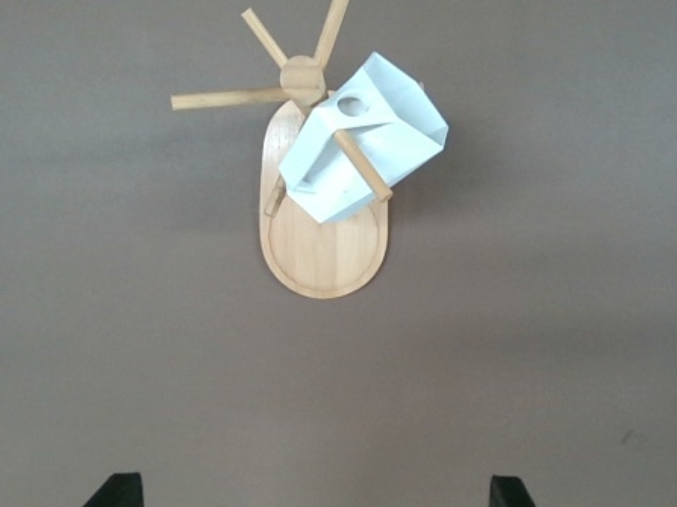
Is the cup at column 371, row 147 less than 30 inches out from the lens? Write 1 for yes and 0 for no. 1
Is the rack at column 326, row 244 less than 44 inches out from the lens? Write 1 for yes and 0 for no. 1
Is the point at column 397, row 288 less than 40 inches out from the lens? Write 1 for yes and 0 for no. 1
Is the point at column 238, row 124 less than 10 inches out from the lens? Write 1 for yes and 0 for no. 0
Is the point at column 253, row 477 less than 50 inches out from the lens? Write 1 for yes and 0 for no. 1
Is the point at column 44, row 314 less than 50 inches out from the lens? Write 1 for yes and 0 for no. 1
